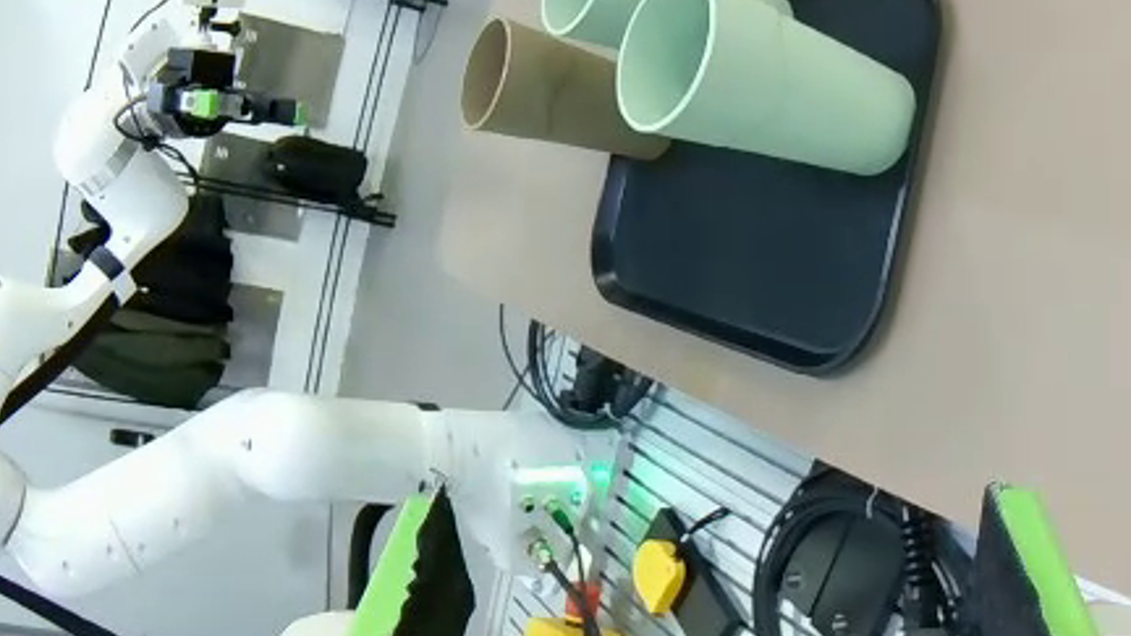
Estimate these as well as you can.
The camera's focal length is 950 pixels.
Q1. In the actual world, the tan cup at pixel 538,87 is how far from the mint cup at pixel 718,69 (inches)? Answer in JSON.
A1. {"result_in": 9.9}

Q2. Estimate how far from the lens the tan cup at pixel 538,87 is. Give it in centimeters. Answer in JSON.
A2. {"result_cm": 65.9}

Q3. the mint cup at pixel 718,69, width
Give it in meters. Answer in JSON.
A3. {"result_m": 0.072}

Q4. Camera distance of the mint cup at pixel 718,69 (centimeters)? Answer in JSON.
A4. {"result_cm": 44.3}

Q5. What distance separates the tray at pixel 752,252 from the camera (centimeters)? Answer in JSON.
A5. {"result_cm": 64.2}

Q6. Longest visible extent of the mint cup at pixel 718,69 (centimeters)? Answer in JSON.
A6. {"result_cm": 17.0}

